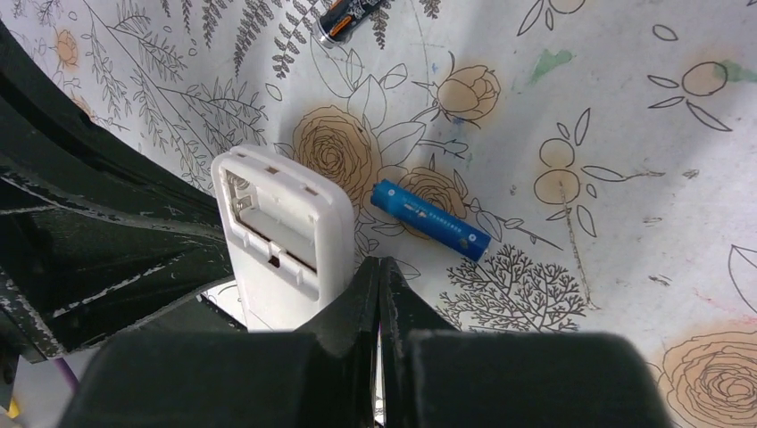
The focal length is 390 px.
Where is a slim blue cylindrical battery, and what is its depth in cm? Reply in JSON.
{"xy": [443, 226], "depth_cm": 12.6}
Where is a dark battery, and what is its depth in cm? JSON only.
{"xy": [353, 17], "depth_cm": 11.9}
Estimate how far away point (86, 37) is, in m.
0.195
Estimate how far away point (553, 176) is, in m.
0.115
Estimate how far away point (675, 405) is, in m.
0.120
